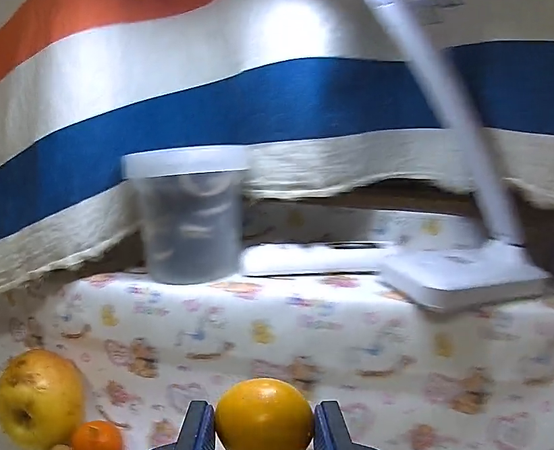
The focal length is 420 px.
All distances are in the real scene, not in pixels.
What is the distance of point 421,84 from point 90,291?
341 mm

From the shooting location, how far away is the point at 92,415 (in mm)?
330

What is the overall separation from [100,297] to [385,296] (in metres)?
0.230

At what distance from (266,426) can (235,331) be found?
0.655 feet

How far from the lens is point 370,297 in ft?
0.939

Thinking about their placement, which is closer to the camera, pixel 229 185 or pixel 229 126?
pixel 229 185

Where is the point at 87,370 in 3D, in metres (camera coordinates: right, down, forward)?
(-0.176, 0.128, 0.337)

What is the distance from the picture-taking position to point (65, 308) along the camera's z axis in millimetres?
333

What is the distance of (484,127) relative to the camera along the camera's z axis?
10.69 inches

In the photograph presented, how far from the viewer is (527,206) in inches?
11.95

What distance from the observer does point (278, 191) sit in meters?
0.337

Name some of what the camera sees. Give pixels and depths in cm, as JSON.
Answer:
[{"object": "large yellow apple", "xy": [38, 401], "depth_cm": 27.0}]

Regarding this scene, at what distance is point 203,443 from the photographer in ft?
0.291

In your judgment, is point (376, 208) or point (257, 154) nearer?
point (257, 154)

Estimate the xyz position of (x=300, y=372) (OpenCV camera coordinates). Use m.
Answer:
(0.018, 0.107, 0.290)

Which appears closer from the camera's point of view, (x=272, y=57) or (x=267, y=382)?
(x=267, y=382)

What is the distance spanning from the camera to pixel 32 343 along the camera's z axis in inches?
13.82

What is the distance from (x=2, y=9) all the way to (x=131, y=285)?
0.988ft
